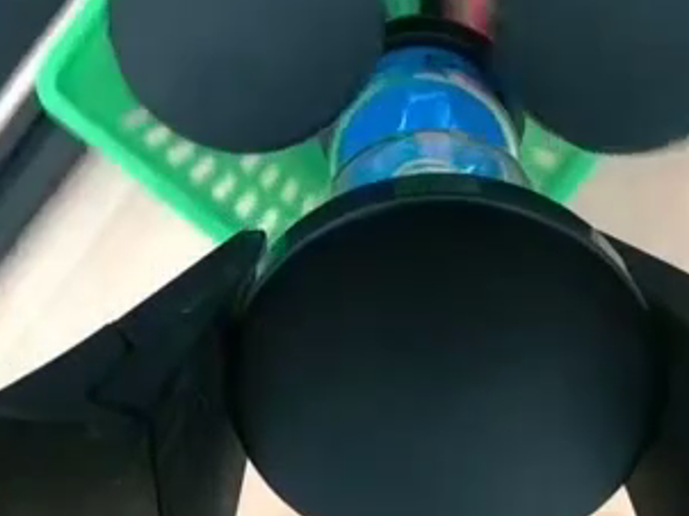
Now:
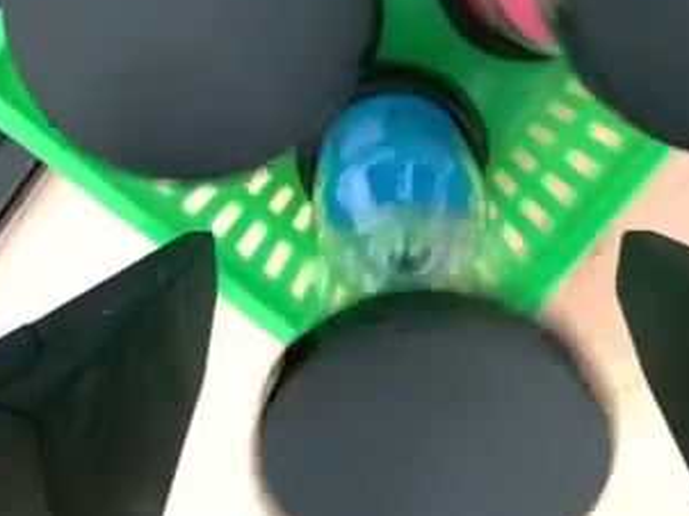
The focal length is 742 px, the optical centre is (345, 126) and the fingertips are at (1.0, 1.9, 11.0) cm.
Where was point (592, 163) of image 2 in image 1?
[550, 157]
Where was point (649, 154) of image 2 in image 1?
[585, 159]
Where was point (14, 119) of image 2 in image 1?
[75, 121]
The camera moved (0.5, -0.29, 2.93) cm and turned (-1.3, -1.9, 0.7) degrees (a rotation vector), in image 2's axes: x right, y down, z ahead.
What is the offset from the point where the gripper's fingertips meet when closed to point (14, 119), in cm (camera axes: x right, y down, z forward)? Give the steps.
In image 1: (75, 121)
Lens distortion: small
With the camera's turn undone = (75, 121) rotated by (1.3, 1.9, -0.7) degrees = (102, 107)
Disparity in x = 102 − 14 = 88 px
Pixels from centre = 102 − 345 = -243 px
Depth = (focal length × move right − pixels from centre × move ahead) / disparity = (742 × 0.5 − (-243) × 2.93) / 88 = (371 − (-711.99)) / 88 = 1082.99 / 88 = 12.3 cm
Right of the camera = (x − centre x) × depth / focal length = (14 − 345) × 12.3 / 742 = -5.5 cm
Down from the camera = (y − centre y) × depth / focal length = (119 − 126) × 12.3 / 742 = -0.1 cm
Offset = (right, down, depth) − fingertips = (-5.5, -0.1, 12.3) − (1.0, 1.9, 11.0) = (-6.5, -2.0, 1.3) cm
Between the fingers? no
